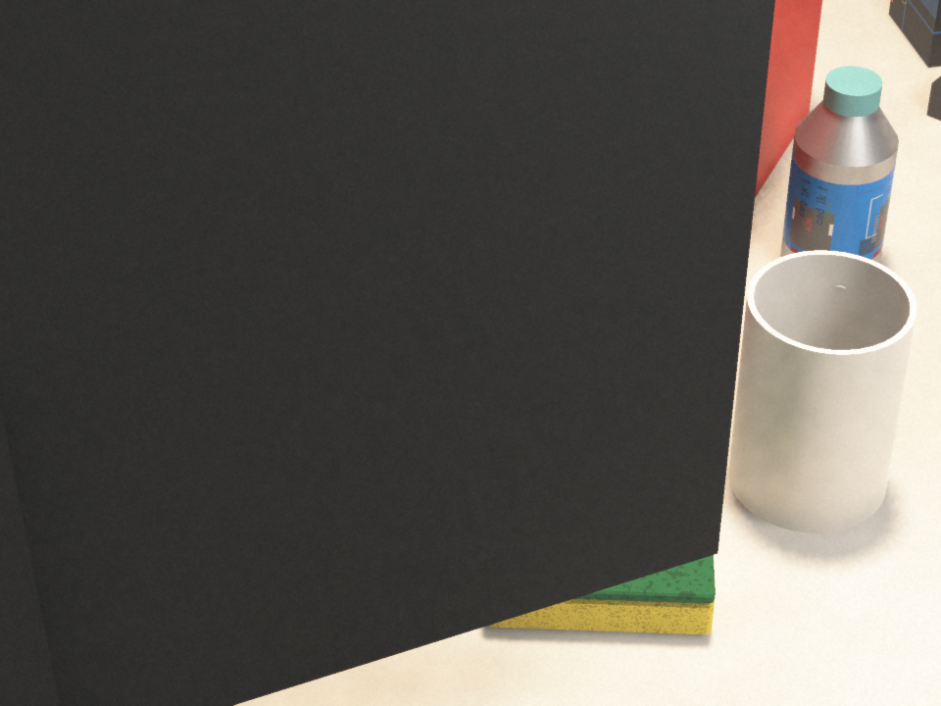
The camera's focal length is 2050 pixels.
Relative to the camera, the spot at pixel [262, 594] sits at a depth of 768 mm.
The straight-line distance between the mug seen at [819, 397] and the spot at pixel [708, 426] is 142 mm.
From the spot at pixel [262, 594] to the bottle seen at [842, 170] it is 463 mm.
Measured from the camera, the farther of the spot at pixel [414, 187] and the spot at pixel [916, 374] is the spot at pixel [916, 374].
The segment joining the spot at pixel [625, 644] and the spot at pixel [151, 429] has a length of 316 mm.
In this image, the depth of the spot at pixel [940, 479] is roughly 1019 mm.
